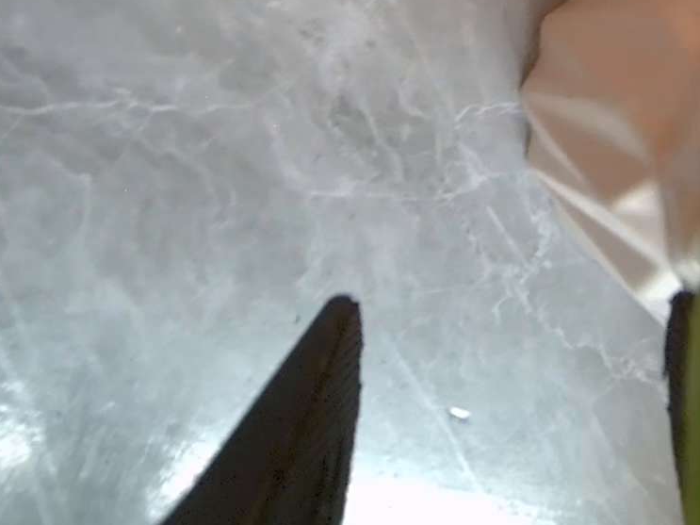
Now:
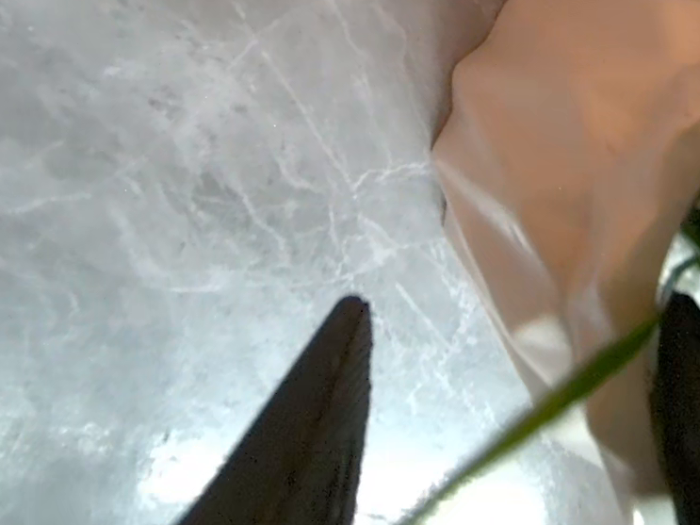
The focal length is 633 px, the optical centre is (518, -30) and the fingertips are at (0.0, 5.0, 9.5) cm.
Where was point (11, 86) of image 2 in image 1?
[199, 10]
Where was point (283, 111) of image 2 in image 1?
[403, 49]
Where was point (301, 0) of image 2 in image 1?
out of view
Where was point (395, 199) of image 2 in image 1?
[489, 132]
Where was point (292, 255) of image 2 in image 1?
[405, 173]
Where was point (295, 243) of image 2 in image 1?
[407, 163]
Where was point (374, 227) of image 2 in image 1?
[471, 155]
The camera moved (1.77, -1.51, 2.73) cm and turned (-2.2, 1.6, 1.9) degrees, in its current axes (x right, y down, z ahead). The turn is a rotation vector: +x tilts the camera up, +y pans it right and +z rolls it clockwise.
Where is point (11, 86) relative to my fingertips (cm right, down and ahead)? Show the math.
Same point in image 1: (199, 10)
Lens distortion: small
Without the rotation = (199, 10) rotated by (2.2, -1.6, -1.9) degrees = (178, -3)
Disparity in x = 178 - 11 = 167 px
Pixels from centre = 178 - 518 = -340 px
Depth = (focal length * move right - pixels from centre * move ahead) / disparity = (633 * 1.77 - (-340) * 2.73) / 167 = (1120.41 - (-928.2)) / 167 = 2048.61 / 167 = 12.3 cm
Right of the camera ≈ -9.8 cm
Down from the camera ≈ 2.1 cm
From the fingertips = (right, down, depth) - fingertips = (-9.8, 2.1, 12.3) - (0.0, 5.0, 9.5) = (-9.8, -2.9, 2.8) cm
Would closing now pinch that exact spot? no
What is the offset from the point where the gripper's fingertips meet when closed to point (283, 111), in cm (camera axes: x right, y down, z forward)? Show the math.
Same point in image 1: (403, 49)
Lens distortion: small
Without the rotation = (403, 49) rotated by (2.2, -1.6, -1.9) degrees = (387, 29)
Disparity in x = 387 - 283 = 104 px
Pixels from centre = 387 - 518 = -131 px
Depth = (focal length * move right - pixels from centre * move ahead) / disparity = (633 * 1.77 - (-131) * 2.73) / 104 = (1120.41 - (-357.63)) / 104 = 1478.04 / 104 = 14.2 cm
Right of the camera ≈ -5.3 cm
Down from the camera ≈ 3.0 cm
From the fingertips = (right, down, depth) - fingertips = (-5.3, 3.0, 14.2) - (0.0, 5.0, 9.5) = (-5.3, -2.0, 4.7) cm
Would closing now pinch that exact spot? no
